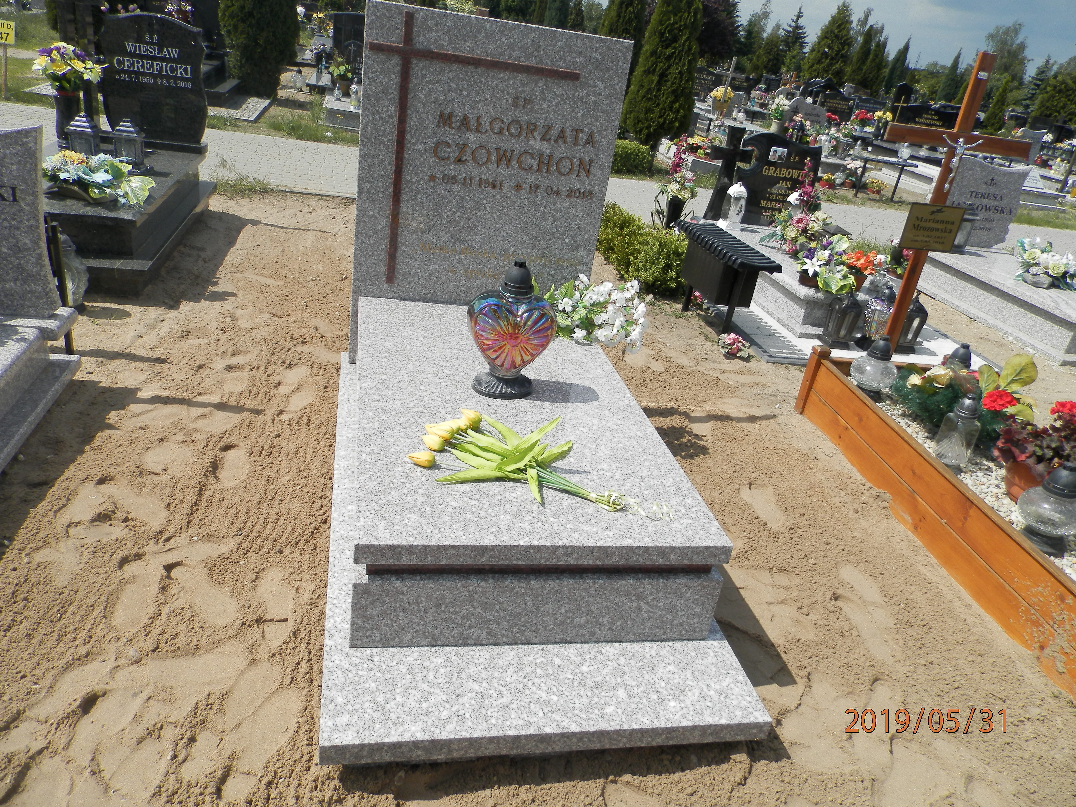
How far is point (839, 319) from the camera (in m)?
4.442
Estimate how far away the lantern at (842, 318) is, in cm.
451.7
